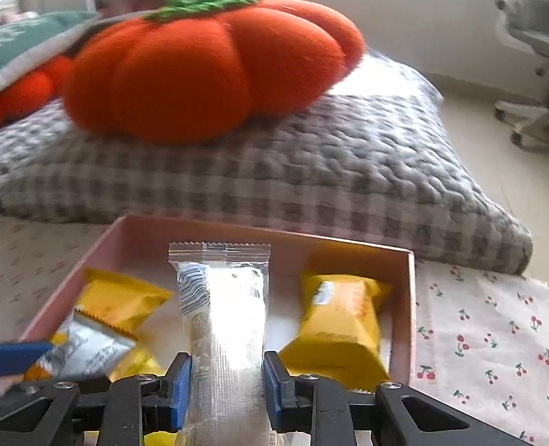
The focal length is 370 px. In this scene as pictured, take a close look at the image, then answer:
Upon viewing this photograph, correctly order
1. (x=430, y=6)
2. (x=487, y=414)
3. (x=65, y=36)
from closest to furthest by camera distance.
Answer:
(x=487, y=414), (x=65, y=36), (x=430, y=6)

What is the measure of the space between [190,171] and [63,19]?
0.58 metres

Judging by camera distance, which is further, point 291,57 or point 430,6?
point 430,6

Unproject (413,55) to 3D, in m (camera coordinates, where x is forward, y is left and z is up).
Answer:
(1.876, -0.806, 0.963)

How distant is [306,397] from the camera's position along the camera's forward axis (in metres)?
0.09

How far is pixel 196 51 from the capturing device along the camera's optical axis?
31.3 cm

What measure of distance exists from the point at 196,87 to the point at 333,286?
0.21 m

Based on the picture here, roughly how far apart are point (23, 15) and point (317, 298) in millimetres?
1190

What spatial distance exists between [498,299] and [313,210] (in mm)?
191

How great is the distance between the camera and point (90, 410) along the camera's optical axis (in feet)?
0.24

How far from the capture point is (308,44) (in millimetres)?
334

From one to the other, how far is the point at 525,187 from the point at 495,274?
106.0 centimetres

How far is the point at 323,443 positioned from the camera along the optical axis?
62mm

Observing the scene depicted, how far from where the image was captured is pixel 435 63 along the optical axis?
73.41 inches

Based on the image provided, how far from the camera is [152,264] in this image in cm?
33.3

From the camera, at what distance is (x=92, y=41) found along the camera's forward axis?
42.2 cm

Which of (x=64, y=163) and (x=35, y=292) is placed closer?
(x=35, y=292)

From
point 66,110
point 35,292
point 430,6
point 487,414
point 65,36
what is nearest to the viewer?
point 487,414

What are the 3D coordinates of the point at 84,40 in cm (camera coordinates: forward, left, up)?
(69.8, 40.9, 43.2)

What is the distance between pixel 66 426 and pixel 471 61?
2310 mm

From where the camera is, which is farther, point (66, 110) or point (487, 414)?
point (66, 110)

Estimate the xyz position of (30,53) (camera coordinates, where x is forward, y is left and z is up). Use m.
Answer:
(0.553, 0.447, 0.346)

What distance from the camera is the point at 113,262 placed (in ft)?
1.03
